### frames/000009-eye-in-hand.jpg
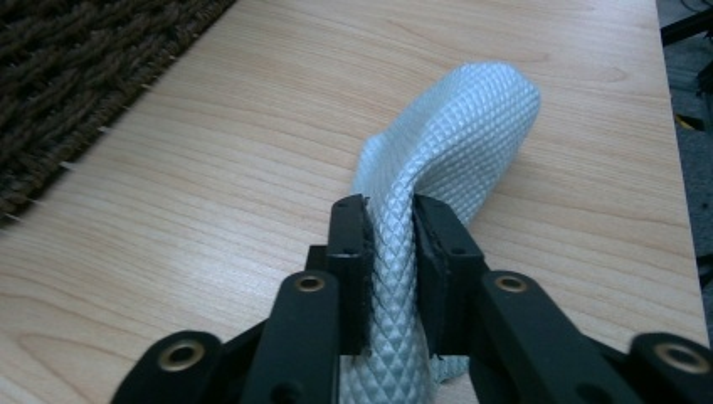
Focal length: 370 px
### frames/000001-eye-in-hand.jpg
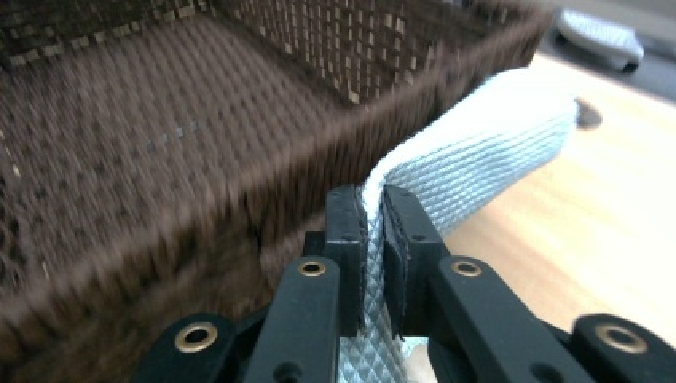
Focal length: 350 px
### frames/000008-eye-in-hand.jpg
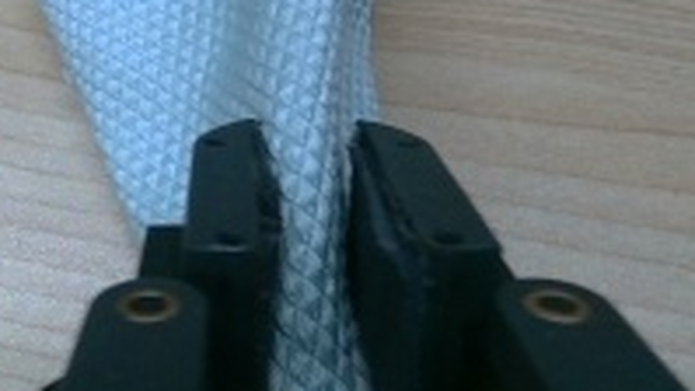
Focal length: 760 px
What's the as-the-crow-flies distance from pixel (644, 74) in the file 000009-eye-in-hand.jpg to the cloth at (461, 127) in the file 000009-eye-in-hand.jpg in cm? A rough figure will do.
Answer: Around 17 cm.
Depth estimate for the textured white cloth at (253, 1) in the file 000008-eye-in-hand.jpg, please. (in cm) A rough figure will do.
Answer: Around 11 cm.
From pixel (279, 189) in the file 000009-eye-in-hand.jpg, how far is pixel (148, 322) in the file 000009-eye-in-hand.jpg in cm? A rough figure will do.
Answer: Around 7 cm.
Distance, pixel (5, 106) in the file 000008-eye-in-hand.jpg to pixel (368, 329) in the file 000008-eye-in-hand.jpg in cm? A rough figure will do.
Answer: Around 9 cm.
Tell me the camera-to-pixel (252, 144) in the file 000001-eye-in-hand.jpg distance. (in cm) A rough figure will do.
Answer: Around 27 cm.
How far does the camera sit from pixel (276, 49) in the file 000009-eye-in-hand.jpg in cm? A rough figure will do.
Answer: Around 21 cm.
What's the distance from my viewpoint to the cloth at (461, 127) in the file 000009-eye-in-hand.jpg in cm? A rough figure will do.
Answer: Around 11 cm.
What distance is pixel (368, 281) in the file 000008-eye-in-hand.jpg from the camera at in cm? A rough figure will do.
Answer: Around 9 cm.
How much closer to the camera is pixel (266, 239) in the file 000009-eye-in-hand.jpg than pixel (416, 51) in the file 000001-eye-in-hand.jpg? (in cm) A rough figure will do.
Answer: 7 cm.
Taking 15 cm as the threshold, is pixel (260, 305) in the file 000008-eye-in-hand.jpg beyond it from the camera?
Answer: No.
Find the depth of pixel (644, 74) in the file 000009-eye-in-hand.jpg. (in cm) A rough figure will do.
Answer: Around 20 cm.
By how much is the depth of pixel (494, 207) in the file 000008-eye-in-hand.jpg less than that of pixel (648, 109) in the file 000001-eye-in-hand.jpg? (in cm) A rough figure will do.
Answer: 18 cm.
